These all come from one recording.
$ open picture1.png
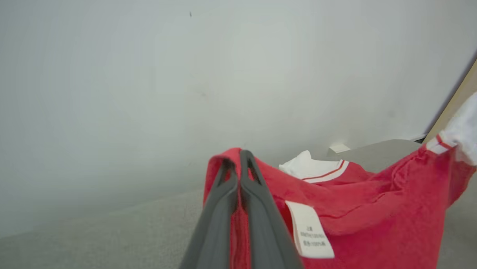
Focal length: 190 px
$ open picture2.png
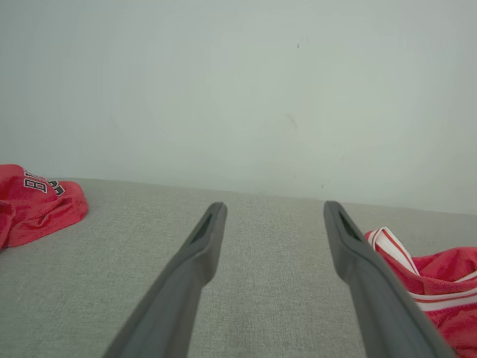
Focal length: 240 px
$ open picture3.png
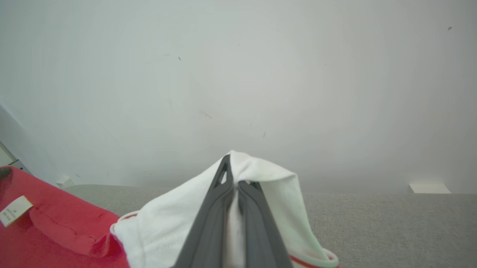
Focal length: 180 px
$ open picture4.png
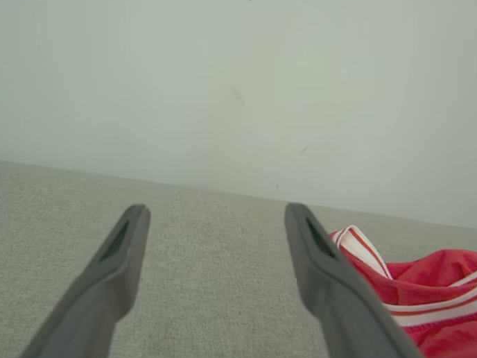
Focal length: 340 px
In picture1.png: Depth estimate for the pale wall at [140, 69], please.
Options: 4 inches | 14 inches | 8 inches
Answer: 14 inches
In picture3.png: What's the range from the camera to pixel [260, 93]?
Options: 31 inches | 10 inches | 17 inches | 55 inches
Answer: 17 inches
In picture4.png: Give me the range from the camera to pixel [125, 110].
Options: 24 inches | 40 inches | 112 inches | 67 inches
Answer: 24 inches
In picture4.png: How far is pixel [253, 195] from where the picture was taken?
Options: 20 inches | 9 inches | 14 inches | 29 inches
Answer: 29 inches
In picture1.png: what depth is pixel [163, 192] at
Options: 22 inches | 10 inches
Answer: 22 inches
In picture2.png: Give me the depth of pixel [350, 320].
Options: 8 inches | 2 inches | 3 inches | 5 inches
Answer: 8 inches
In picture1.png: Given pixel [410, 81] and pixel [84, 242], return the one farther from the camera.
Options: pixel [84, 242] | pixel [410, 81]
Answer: pixel [410, 81]
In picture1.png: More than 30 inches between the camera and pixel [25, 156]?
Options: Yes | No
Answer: No
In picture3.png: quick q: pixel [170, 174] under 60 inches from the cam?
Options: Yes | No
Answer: Yes
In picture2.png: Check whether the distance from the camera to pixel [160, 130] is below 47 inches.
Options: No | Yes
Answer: Yes
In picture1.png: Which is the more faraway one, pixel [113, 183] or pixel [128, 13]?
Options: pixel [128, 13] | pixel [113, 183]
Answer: pixel [113, 183]
